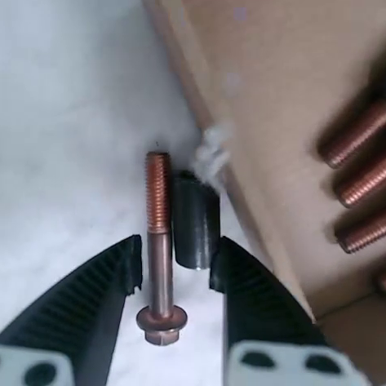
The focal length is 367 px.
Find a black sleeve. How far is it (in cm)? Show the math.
Position in the image: (196, 220)
Edge pixels: (195, 175), (195, 268)
Apparent size = 268 − 175 = 93 px
Actual size ≈ 3.2 cm
Depth = focal length × actual size ÷ apparent size = 367 × 3.2 ÷ 93 = 12.6 cm
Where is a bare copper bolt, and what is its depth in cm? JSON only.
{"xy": [156, 238], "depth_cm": 13.5}
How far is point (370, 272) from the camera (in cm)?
16.1
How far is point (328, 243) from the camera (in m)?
0.16
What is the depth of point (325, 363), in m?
0.07
